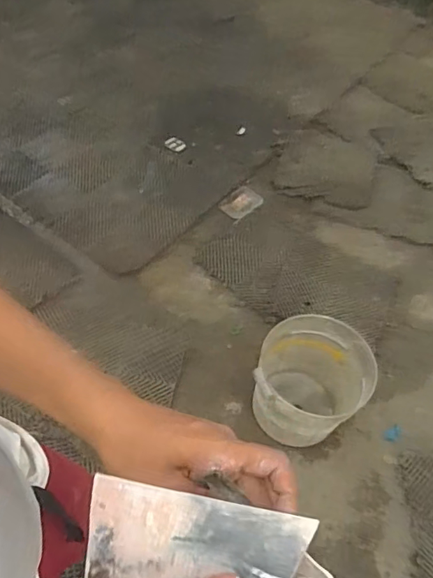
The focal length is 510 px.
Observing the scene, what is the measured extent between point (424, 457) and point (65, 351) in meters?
1.453

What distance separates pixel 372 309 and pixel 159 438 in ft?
5.161

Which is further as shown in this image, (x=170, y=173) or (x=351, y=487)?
(x=170, y=173)

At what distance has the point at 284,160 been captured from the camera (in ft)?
7.512

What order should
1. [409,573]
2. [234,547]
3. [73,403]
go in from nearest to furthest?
[234,547]
[73,403]
[409,573]

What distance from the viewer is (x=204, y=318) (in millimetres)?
1825

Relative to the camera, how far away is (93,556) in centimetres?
28.6

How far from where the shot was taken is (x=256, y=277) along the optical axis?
1.865 meters

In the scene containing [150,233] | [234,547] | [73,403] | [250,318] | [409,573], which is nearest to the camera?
[234,547]

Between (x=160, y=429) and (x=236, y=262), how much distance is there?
61.51 inches

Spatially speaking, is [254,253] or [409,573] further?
[254,253]

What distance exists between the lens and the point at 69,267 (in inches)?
75.45

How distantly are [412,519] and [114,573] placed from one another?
4.593 feet

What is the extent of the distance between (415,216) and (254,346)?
91.3cm

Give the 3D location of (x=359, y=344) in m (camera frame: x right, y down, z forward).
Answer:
(0.411, 0.161, 1.475)

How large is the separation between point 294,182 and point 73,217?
36.45 inches

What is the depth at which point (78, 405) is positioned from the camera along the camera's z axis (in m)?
0.373

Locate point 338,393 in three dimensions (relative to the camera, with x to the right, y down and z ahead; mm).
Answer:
(401, 343, 1657)

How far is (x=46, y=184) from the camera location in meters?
2.061

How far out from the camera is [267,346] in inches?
57.74

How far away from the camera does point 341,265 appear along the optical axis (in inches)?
76.14

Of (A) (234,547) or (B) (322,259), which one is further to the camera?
(B) (322,259)

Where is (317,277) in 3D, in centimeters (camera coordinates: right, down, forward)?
(36.2, -3.8, 186.1)
